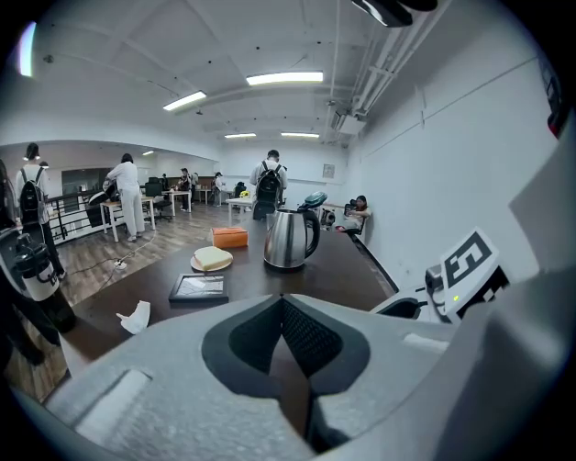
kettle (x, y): (288,238)
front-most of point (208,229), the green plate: not in frame
